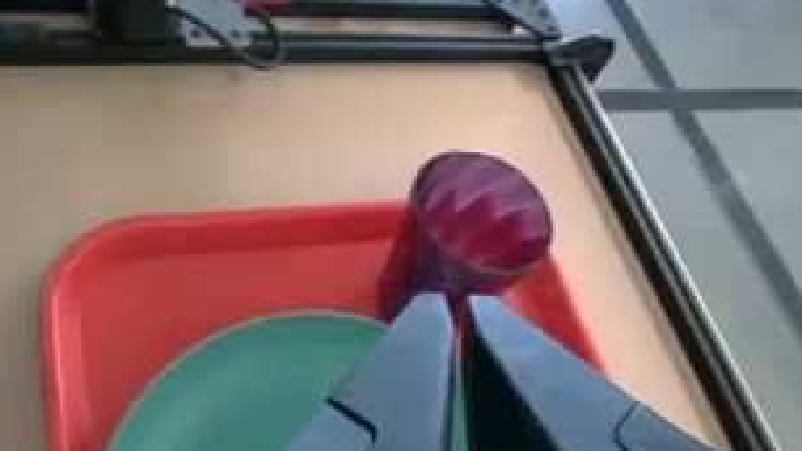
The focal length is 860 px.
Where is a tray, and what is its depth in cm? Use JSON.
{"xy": [161, 279], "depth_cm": 53.9}
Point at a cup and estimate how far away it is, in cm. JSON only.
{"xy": [491, 213], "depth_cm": 53.8}
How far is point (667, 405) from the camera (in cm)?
60.6
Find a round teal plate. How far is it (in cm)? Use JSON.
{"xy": [234, 397], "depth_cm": 49.1}
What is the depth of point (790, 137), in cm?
234.1
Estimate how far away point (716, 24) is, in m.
2.549
